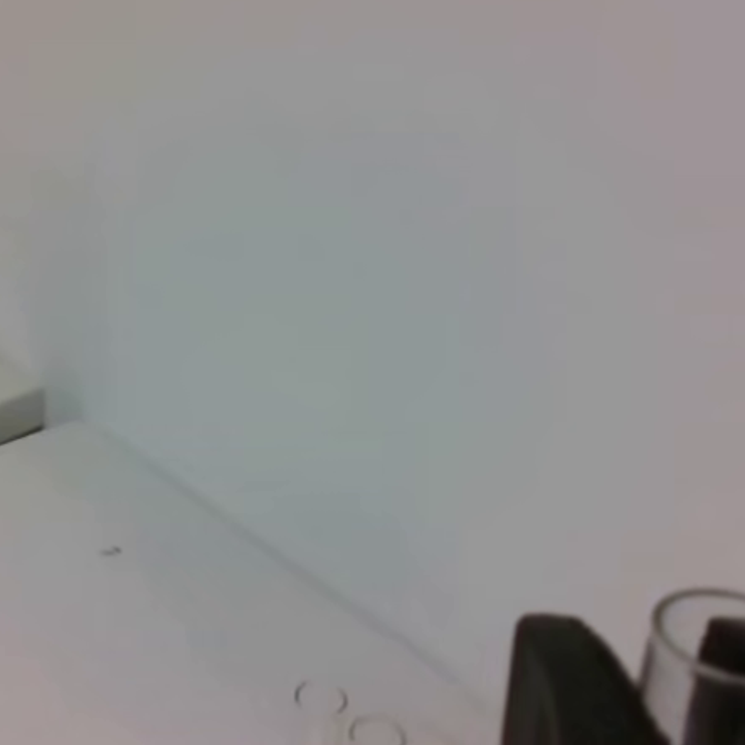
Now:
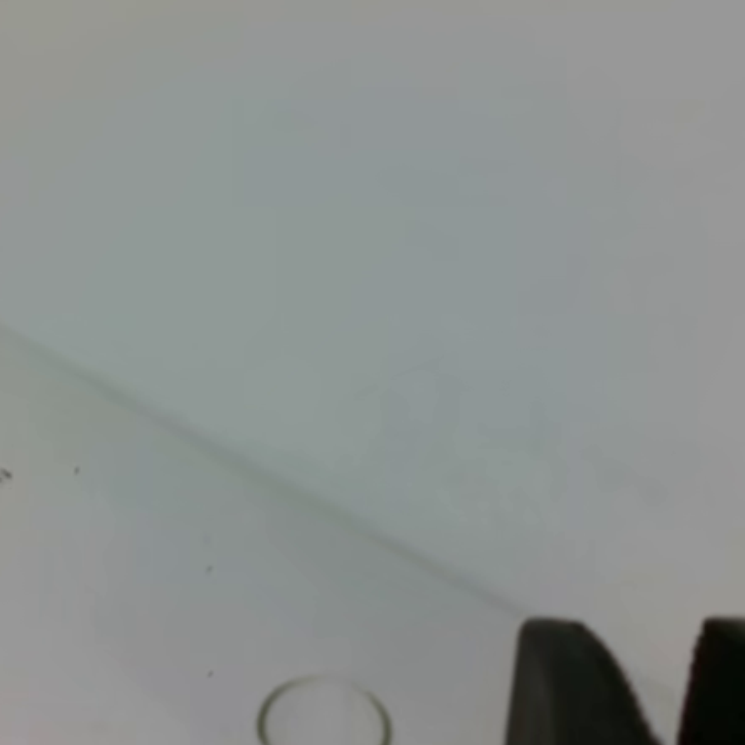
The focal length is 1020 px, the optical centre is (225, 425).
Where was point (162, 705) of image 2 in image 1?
[203, 726]
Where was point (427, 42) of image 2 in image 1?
[408, 309]
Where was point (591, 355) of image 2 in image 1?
[504, 517]
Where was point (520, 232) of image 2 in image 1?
[462, 433]
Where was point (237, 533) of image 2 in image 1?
[264, 611]
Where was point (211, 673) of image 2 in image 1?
[237, 708]
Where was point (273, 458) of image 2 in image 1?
[295, 557]
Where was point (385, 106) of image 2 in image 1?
[381, 341]
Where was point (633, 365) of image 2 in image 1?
[528, 528]
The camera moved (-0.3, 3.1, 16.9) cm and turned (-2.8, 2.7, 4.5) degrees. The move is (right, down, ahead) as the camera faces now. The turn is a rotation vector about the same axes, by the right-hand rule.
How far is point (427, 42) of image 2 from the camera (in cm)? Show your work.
Same point in image 1: (408, 309)
Lens distortion: small
With the camera's turn undone = (408, 309) rotated by (2.8, -2.7, -4.5) degrees = (348, 247)
Shift in y = 247 - 42 = 205 px
Pixels from centre = 247 - 425 = -178 px
Depth = (focal length × move down - pixels from centre × move ahead) / shift = (1020 × 3.1 - (-178) × 16.9) / 205 = (3162 - (-3008.2)) / 205 = 6170.2 / 205 = 30.1 cm
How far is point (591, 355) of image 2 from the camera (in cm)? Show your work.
Same point in image 1: (504, 517)
Lens distortion: small
With the camera's turn undone = (504, 517) rotated by (2.8, -2.7, -4.5) degrees = (457, 446)
Shift in x = 457 - 591 = -134 px
Pixels from centre = 457 - 225 = 232 px
Depth = (focal length × move right - pixels from centre × move ahead) / shift = (1020 × (-0.3) - 232 × 16.9) / (-134) = (-306 - 3920.8) / (-134) = -4226.8 / (-134) = 31.5 cm
